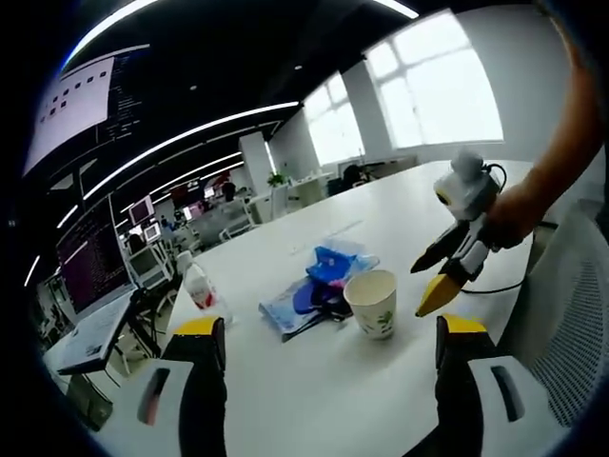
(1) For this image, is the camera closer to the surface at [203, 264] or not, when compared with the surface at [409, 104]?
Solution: Yes.
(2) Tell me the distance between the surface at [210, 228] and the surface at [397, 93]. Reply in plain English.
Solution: That's roughly 349.0 centimeters.
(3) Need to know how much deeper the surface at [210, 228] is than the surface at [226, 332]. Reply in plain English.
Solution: 246.5 centimeters, approximately.
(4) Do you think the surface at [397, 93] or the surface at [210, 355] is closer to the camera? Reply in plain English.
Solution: Pretty sure it's the surface at [210, 355].
